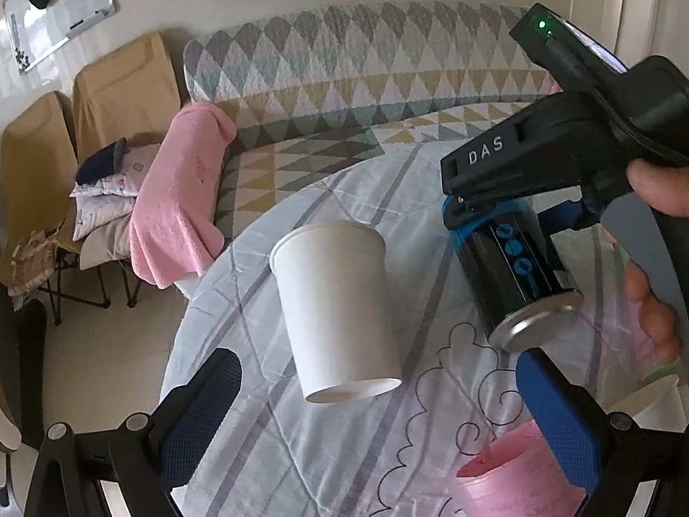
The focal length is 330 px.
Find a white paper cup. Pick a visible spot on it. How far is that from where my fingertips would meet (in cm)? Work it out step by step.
Where the fingertips would meet: pixel (375, 341), depth ≈ 13.1 cm
White paper cup: pixel (338, 315), depth ≈ 15.9 cm
Forward = object depth - fingertip depth = 15.9 - 13.1 = 2.8 cm
Right of the fingertips ≈ -1.8 cm
Down from the fingertips ≈ -0.5 cm
Total distance = √(forward² + right² + down²) = √(2.8² + (-1.8)² + (-0.5)²) = 3.4 cm
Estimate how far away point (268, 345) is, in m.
0.205
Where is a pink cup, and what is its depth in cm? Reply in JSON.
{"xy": [524, 510], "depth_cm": 9.4}
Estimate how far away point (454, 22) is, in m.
1.003
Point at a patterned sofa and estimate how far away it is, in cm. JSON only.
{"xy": [362, 78], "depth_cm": 104.0}
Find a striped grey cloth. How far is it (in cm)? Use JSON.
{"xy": [330, 467], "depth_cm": 15.4}
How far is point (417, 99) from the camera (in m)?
1.123
